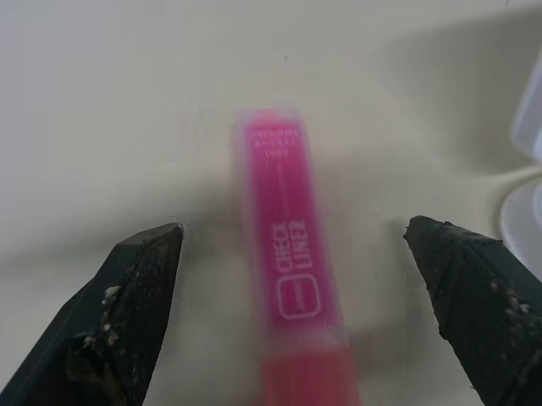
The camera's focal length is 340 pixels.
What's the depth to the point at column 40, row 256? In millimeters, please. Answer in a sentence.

The point at column 40, row 256 has a depth from the camera of 98 mm.

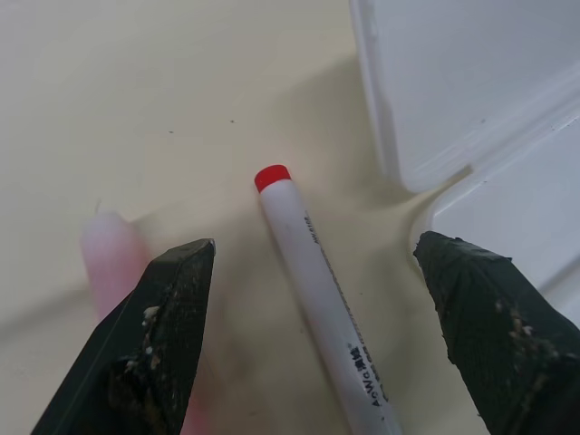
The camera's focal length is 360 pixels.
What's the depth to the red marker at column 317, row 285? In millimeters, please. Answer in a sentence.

The red marker at column 317, row 285 has a depth from the camera of 127 mm.

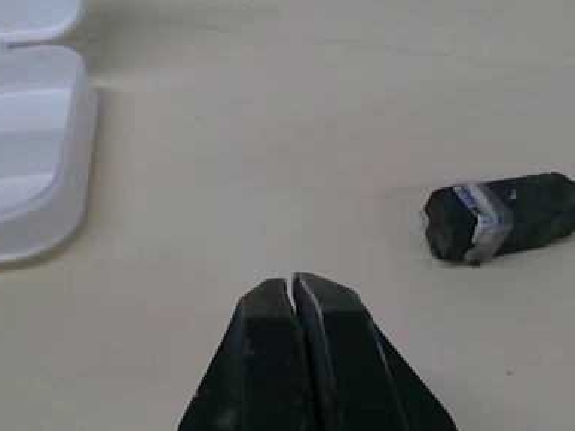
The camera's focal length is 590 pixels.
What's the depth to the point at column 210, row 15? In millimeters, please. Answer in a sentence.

The point at column 210, row 15 has a depth from the camera of 263 mm.

